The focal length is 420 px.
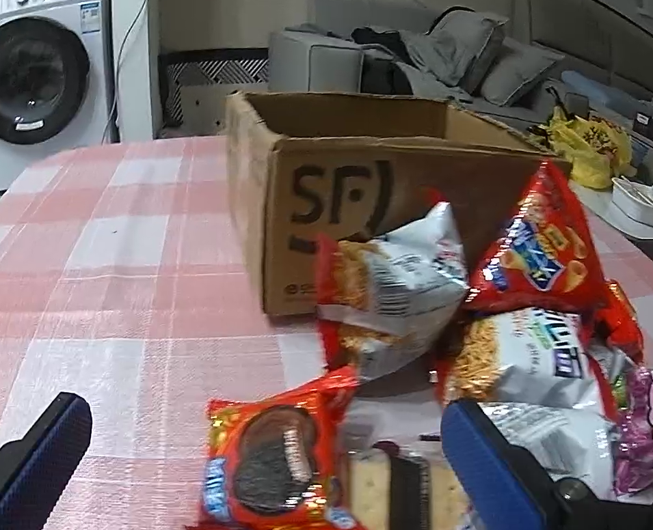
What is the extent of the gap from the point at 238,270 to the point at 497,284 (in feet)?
0.678

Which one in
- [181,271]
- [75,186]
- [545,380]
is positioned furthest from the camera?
[75,186]

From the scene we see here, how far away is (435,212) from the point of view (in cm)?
24.4

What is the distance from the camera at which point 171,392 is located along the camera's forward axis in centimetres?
23.0

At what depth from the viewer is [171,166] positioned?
0.527 m

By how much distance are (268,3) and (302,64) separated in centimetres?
107.7

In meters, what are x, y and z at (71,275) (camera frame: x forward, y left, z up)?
(0.309, 0.214, -0.008)

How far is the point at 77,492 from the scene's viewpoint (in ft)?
0.530

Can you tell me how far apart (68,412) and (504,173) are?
278mm

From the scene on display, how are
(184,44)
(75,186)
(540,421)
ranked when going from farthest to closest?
(184,44), (75,186), (540,421)

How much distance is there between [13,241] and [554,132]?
4.431 feet

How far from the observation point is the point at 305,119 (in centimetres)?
41.5

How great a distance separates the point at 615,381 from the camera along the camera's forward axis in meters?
0.196

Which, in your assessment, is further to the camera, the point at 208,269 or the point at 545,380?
the point at 208,269

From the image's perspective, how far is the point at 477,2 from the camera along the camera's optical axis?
2473mm

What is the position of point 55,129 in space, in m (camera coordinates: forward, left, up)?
(1.616, 1.255, 0.663)

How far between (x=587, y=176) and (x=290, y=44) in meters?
1.426

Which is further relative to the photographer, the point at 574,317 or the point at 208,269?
the point at 208,269

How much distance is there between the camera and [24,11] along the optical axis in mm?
1338

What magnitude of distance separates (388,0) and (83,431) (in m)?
2.970

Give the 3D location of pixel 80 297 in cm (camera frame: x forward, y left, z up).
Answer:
(28.8, 19.1, -2.5)

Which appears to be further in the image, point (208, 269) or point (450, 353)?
point (208, 269)

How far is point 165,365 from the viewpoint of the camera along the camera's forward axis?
24.6 cm
